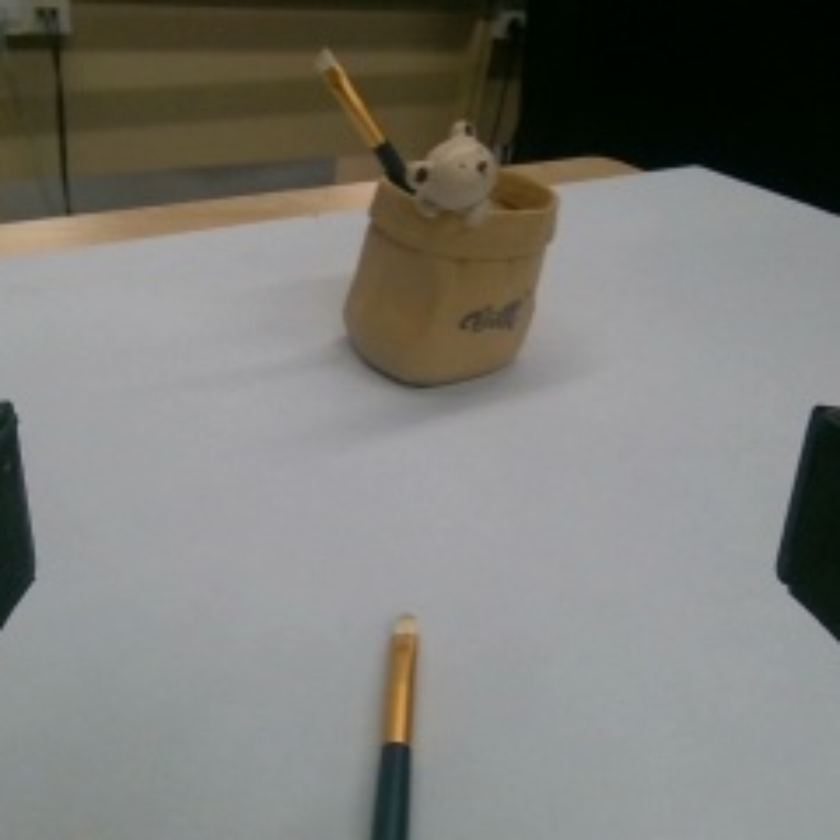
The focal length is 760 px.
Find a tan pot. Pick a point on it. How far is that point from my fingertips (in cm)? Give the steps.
Where the fingertips would meet: at (393, 433), depth ≈ 11.2 cm
Tan pot: at (442, 302), depth ≈ 30.5 cm
Ahead = object depth - fingertip depth = 30.5 - 11.2 = 19.3 cm
Right of the fingertips ≈ 3.7 cm
Down from the fingertips ≈ -4.9 cm
Total distance = sqrt(ahead^2 + right^2 + down^2) = sqrt(19.3^2 + 3.7^2 + (-4.9)^2) = 20.3 cm
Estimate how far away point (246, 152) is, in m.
1.716
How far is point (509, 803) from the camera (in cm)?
18.0
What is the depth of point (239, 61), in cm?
159.2
